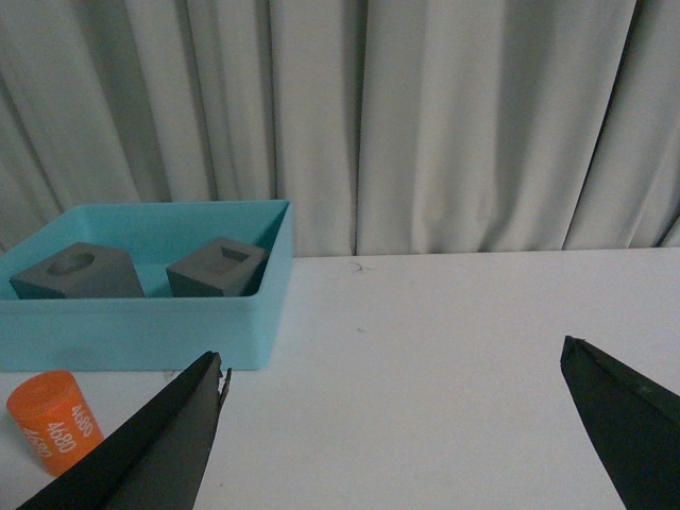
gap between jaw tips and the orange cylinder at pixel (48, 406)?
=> Around 32.6 centimetres to the orange cylinder at pixel (48, 406).
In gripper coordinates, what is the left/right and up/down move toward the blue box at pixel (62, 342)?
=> To center the blue box at pixel (62, 342) on the tool axis, the gripper moves 29.4 centimetres left and 21.8 centimetres down.
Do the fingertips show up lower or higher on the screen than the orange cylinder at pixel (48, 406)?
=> The fingertips are higher in the frame.
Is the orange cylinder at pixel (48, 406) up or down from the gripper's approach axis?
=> To aim directly at the orange cylinder at pixel (48, 406), the end effector must shift, in its own frame, down.
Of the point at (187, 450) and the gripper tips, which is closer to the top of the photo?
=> The gripper tips are nearer the top of the photo than the point at (187, 450).
